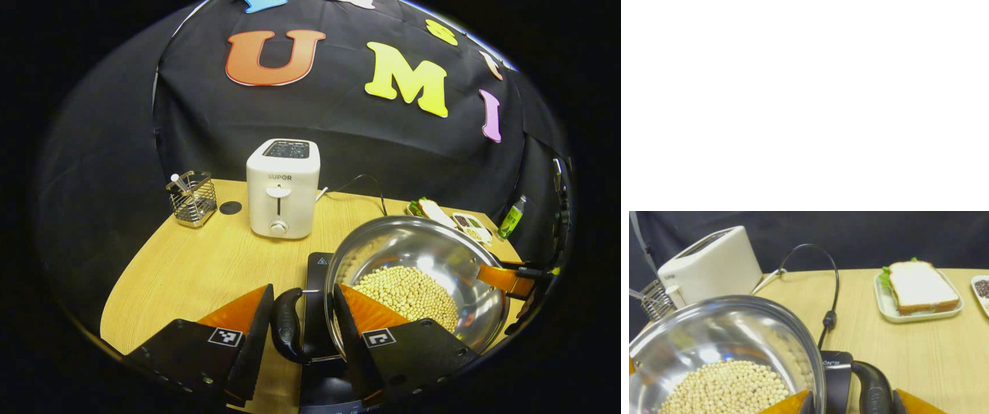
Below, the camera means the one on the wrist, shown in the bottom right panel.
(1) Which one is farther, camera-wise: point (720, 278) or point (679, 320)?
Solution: Point (720, 278)
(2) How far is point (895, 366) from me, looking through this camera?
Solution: 26.9 centimetres
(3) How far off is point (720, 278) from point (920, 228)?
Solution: 49.6 centimetres
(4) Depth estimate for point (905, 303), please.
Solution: 31.8 centimetres
